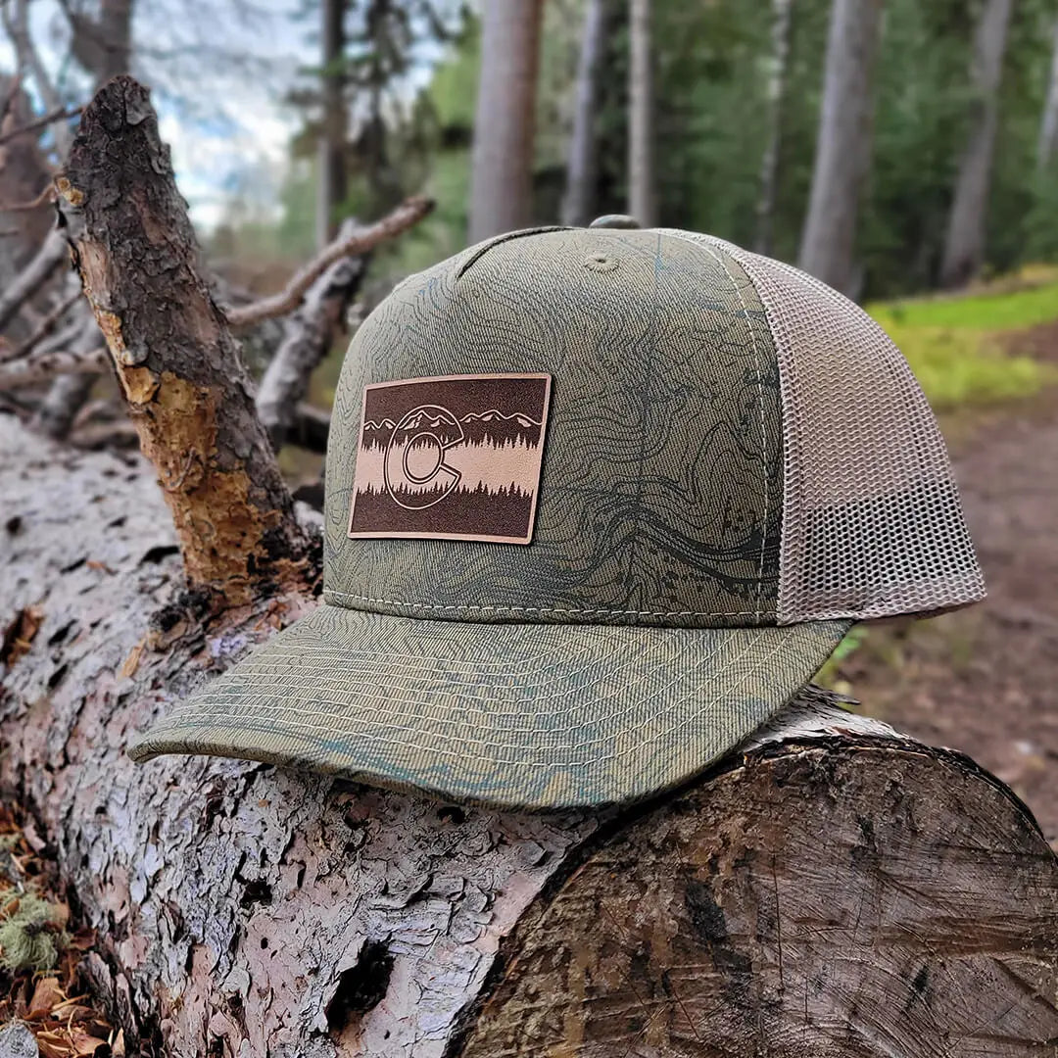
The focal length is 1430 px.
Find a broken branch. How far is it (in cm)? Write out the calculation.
Position in the image: (175, 355)
Edges: (95, 96), (256, 592)
Size in pixels = √((256 - 95)² + (592 - 96)²) = 521 px
Physical size ≈ 16.7 cm
Distance from the camera = focal length · physical size / size in pixels = 1430 · 16.7 / 521 = 45.8 cm
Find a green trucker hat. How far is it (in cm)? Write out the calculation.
Position in the image: (595, 526)
Edges: (137, 754), (906, 367)
Size in pixels = √((906 - 137)² + (754 - 367)²) = 861 px
Physical size ≈ 23.2 cm
Distance from the camera = focal length · physical size / size in pixels = 1430 · 23.2 / 861 = 38.5 cm
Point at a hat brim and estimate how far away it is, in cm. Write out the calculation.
Position in the image: (494, 704)
Edges: (129, 752), (822, 662)
Size in pixels = √((822 - 129)² + (752 - 662)²) = 699 px
Physical size ≈ 17.4 cm
Distance from the camera = focal length · physical size / size in pixels = 1430 · 17.4 / 699 = 35.6 cm
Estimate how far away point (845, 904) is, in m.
0.356
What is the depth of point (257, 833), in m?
0.377
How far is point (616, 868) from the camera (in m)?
0.334
